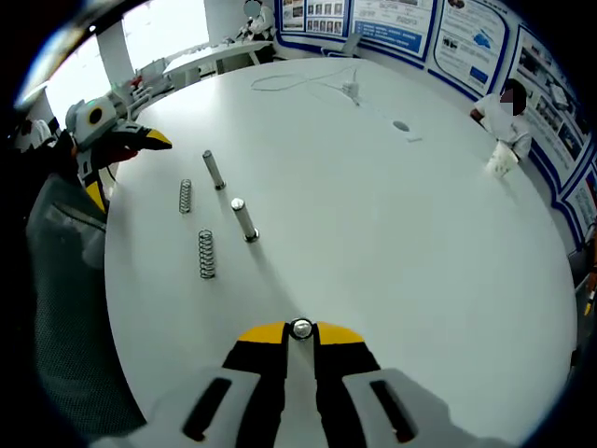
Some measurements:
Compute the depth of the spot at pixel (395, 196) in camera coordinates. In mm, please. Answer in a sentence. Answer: It's roughly 240 millimeters from the lens.
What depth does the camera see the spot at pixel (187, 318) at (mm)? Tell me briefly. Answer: Somewhere near 161 millimeters.
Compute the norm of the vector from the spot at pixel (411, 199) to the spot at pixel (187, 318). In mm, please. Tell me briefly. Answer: 309 millimeters
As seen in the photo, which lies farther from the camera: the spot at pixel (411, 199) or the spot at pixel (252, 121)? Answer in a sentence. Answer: I'd go with the spot at pixel (252, 121).
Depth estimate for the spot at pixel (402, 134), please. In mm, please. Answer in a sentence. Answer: It's about 322 millimeters away.
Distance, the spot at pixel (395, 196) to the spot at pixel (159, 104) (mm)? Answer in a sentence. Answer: It comes to 806 millimeters.
